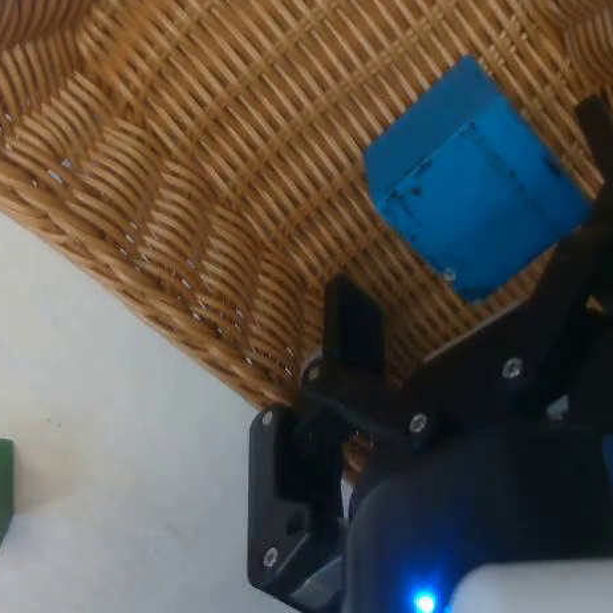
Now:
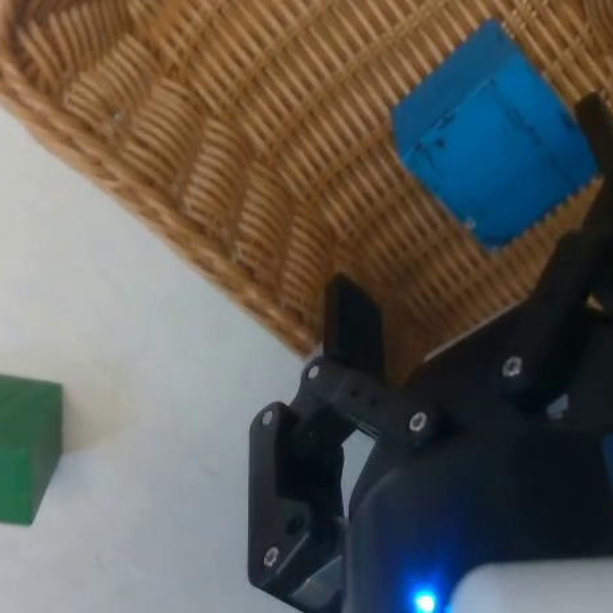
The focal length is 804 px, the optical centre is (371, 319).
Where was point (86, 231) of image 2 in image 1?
[36, 280]
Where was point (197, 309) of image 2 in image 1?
[157, 359]
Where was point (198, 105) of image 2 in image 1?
[155, 147]
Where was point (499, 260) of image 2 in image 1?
[479, 308]
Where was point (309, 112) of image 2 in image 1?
[276, 152]
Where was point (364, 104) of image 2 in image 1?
[334, 144]
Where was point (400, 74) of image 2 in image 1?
[372, 113]
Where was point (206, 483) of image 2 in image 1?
[170, 540]
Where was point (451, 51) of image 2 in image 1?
[426, 89]
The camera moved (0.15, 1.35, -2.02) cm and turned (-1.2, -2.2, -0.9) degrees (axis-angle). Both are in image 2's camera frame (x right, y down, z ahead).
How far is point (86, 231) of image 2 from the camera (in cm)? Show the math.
Match in image 1: (36, 280)
Lens distortion: small
With the camera's turn undone = (36, 280) rotated by (1.2, 2.2, 0.9) degrees = (72, 259)
Shift in y = 259 - 231 = 28 px
Pixels from centre = 259 - 319 = -60 px
Depth = (focal length · move down - pixels from centre · move ahead) / shift = (804 · 1.35 - (-60) · (-2.02)) / 28 = (1085.4 - 121.2) / 28 = 964.2 / 28 = 34.4 cm
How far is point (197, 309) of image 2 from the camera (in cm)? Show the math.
Match in image 1: (157, 359)
Lens distortion: small
With the camera's turn undone = (157, 359) rotated by (1.2, 2.2, 0.9) degrees = (189, 339)
Shift in y = 339 - 309 = 30 px
Pixels from centre = 339 - 319 = 20 px
Depth = (focal length · move down - pixels from centre · move ahead) / shift = (804 · 1.35 - 20 · (-2.02)) / 30 = (1085.4 - (-40.4)) / 30 = 1125.8 / 30 = 37.5 cm
